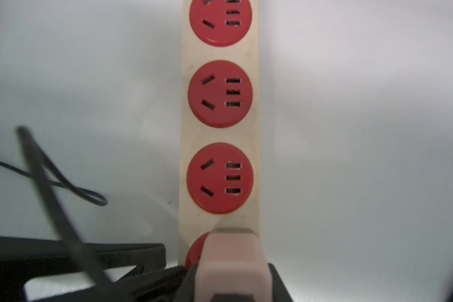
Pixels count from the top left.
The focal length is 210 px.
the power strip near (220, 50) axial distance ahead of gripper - 73 mm
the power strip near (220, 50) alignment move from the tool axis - Left: 7 mm, then up: 83 mm
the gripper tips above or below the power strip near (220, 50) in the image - Below
